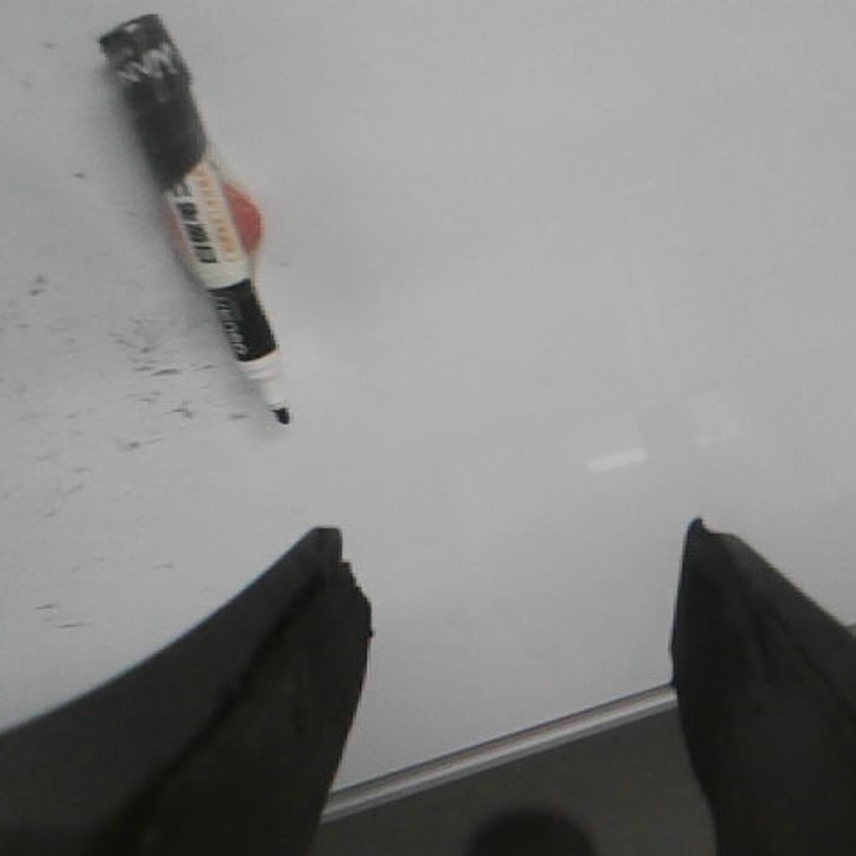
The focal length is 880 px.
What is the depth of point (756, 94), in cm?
32.2
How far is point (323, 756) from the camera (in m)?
0.10
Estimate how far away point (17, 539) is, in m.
0.33
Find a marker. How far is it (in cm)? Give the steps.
Pixel: (214, 215)
Edges: (178, 236), (249, 202)
Apparent size = √((249 - 178)² + (236 - 202)²) = 79 px
True size ≈ 2.5 cm
Distance = focal length × true size / apparent size = 880 × 2.5 / 79 = 27.8 cm
